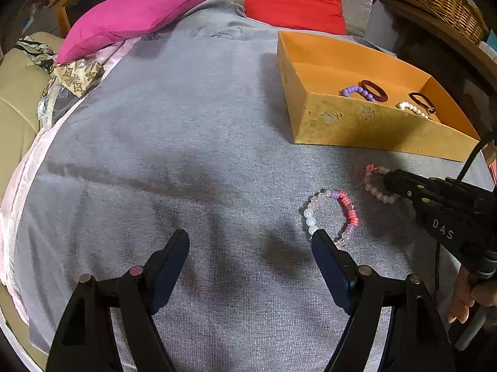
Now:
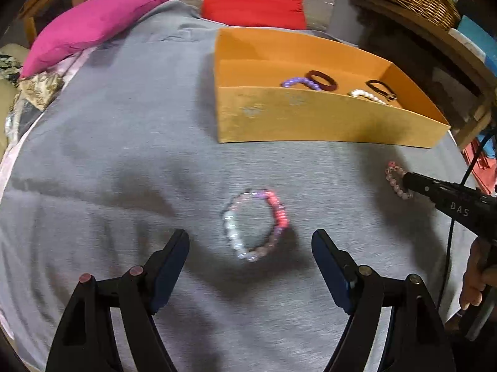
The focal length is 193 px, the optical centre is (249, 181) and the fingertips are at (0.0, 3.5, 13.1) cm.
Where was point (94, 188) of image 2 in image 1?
[155, 178]
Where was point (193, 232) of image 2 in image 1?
[272, 227]
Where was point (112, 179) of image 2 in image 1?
[176, 170]
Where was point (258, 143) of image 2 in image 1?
[327, 147]
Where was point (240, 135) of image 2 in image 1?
[314, 139]
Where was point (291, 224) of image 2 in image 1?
[359, 223]
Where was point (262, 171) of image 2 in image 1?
[333, 174]
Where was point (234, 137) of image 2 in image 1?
[308, 139]
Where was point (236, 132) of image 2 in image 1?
[311, 135]
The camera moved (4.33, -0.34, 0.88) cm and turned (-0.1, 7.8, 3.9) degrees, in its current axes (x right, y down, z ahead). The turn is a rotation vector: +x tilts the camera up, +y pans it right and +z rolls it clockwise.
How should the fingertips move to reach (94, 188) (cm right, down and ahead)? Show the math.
In image 1: (155, 178)
Lens distortion: too large to triangulate
Estimated depth ~ 14.7 cm
Right of the camera ~ -15.5 cm
Down from the camera ~ 0.7 cm
Offset = (right, down, depth) - fingertips = (-15.5, 0.7, 14.7) - (0.0, 3.5, 13.1) = (-15.5, -2.8, 1.6) cm
If I closed now, would that point be between the fingertips? no
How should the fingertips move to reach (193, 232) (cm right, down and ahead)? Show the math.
In image 1: (272, 227)
Lens distortion: small
Without the rotation = (272, 227) rotated by (0.1, -7.8, -3.9) degrees = (249, 226)
Parallax in x = 249 - 193 = 56 px
Pixels from centre = 249 - 249 = 0 px
Depth = (focal length * move right - pixels from centre * move ahead) / parallax = (193 * 4.33 - 0 * 0.88) / 56 = (835.69 - 0) / 56 = 835.69 / 56 = 14.9 cm
Right of the camera ~ -4.5 cm
Down from the camera ~ 4.2 cm
Offset = (right, down, depth) - fingertips = (-4.5, 4.2, 14.9) - (0.0, 3.5, 13.1) = (-4.5, 0.7, 1.8) cm
If I closed now, would that point be between the fingertips? no
